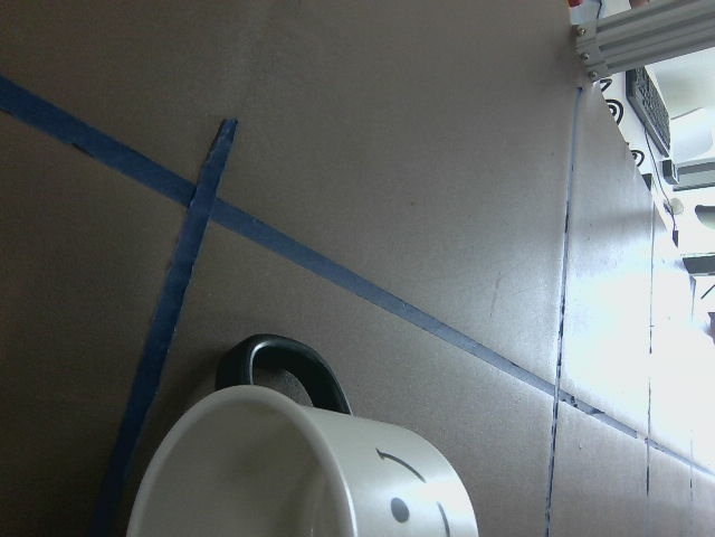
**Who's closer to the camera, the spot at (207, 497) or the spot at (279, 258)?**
the spot at (207, 497)

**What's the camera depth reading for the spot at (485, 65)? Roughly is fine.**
41 cm

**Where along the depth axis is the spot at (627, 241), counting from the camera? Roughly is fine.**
71 cm

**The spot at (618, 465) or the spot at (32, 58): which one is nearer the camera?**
the spot at (32, 58)

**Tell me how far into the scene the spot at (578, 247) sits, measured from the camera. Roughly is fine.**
55 cm

